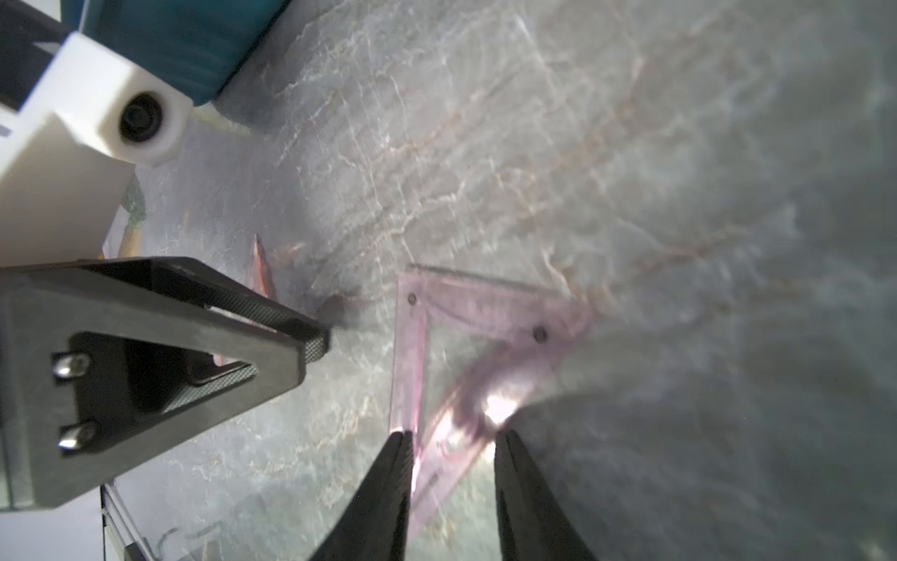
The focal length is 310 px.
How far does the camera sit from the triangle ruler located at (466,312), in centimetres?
10.7 cm.

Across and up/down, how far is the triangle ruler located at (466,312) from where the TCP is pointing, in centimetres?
0.5 cm right, 2.9 cm up.

